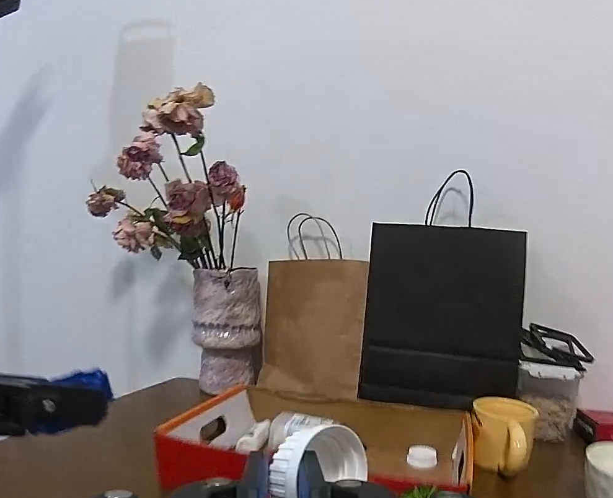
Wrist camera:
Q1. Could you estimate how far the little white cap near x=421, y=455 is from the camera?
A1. It's roughly 538 mm from the lens.

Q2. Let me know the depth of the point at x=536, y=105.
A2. The camera is 746 mm from the point at x=536, y=105.

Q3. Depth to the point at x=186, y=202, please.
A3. 758 mm or so.

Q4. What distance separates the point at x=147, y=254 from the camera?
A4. That's 1048 mm.

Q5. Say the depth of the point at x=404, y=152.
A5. Depth: 835 mm.

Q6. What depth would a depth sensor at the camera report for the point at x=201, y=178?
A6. That's 987 mm.

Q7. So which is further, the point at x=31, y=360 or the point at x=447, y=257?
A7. The point at x=31, y=360 is more distant.

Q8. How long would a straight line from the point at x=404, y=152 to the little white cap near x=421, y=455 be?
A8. I get 533 mm.

